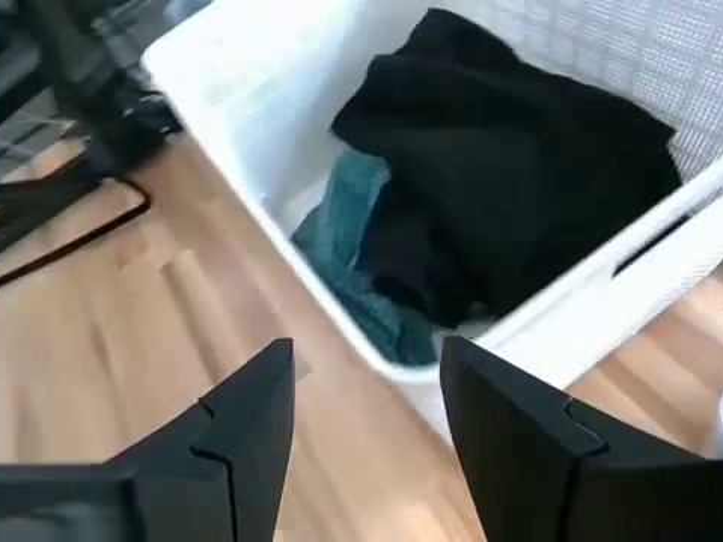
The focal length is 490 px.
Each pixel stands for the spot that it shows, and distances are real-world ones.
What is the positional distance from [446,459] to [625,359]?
153mm

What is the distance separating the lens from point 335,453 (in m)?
0.392

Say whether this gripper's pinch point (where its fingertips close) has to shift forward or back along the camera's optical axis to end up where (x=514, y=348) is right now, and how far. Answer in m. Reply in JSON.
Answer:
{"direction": "forward", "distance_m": 0.089}

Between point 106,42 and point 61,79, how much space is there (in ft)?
0.234

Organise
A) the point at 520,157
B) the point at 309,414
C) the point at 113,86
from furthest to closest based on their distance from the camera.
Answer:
1. the point at 113,86
2. the point at 309,414
3. the point at 520,157

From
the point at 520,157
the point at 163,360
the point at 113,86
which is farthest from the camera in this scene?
the point at 113,86

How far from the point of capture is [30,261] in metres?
0.640

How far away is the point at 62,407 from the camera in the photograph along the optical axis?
1.609 feet

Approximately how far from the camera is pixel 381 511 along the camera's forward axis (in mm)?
360

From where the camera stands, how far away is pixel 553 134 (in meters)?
0.354

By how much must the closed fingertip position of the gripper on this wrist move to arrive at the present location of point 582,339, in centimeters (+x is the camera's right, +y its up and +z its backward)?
(11.5, -1.9, -16.2)

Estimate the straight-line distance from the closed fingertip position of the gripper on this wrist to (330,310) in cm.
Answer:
9.6

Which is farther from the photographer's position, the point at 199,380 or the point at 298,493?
the point at 199,380

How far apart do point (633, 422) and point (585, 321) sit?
0.160 meters

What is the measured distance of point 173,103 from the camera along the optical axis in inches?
12.96

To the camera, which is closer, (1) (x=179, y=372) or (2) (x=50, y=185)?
(1) (x=179, y=372)

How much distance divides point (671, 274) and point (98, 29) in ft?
2.110

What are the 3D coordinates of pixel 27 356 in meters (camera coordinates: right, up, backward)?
(-0.392, -0.100, -0.546)

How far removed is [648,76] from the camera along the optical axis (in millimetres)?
361

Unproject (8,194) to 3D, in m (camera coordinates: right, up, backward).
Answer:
(-0.481, 0.104, -0.630)

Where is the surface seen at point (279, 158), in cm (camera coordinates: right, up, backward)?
(-8.7, 11.9, -51.3)

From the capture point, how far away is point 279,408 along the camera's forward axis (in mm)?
83

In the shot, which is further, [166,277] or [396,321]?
[166,277]

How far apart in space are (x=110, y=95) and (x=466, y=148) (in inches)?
20.66

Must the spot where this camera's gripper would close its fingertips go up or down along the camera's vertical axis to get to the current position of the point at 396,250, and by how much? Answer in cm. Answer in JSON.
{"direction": "up", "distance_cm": 3.3}

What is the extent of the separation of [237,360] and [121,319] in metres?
0.172

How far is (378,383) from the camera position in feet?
1.359
